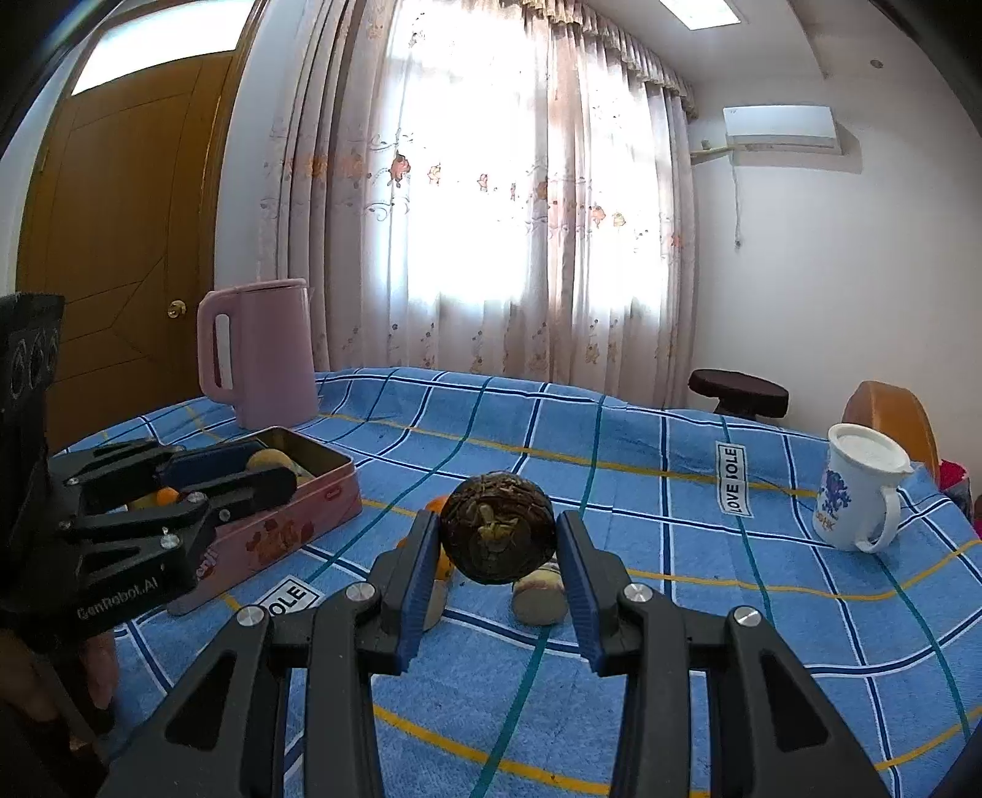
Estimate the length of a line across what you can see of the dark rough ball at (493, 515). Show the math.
Actual size ≈ 3.6 cm
Edges: (484, 474), (510, 582)
Size in pixels = √((510 - 484)² + (582 - 474)²) = 111 px
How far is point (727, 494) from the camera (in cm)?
32.9
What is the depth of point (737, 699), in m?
0.044
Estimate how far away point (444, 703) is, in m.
0.145
